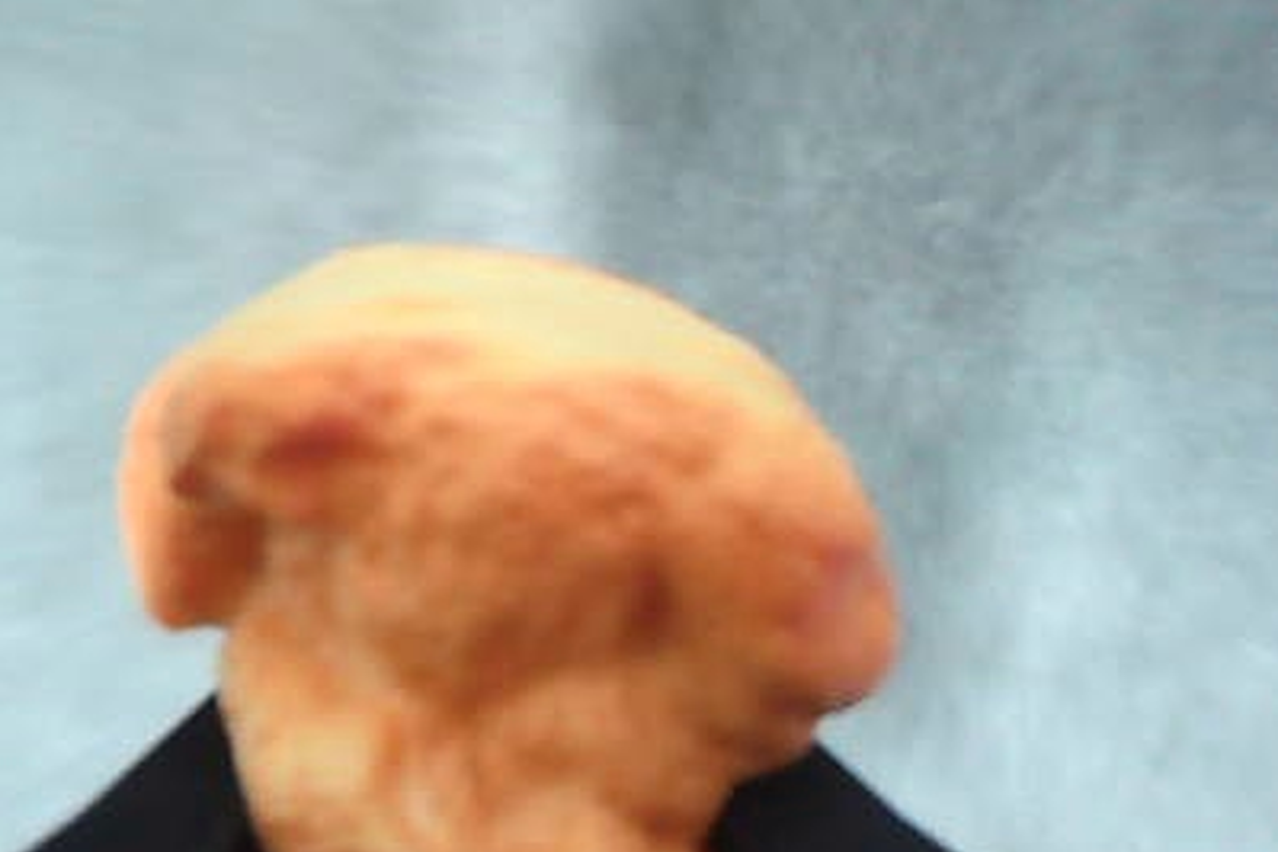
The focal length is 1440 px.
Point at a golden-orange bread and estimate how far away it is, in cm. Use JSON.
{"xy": [501, 597], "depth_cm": 7.9}
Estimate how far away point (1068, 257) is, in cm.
16.3
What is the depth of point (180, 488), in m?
0.09
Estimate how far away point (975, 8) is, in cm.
15.9
